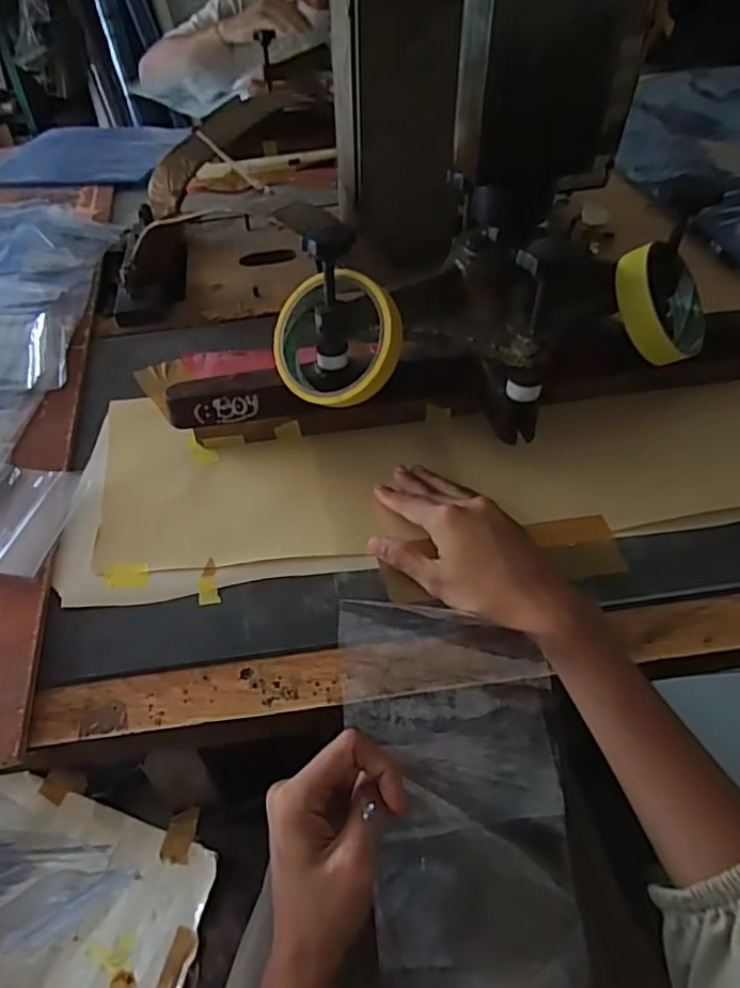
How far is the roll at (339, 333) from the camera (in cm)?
43.5
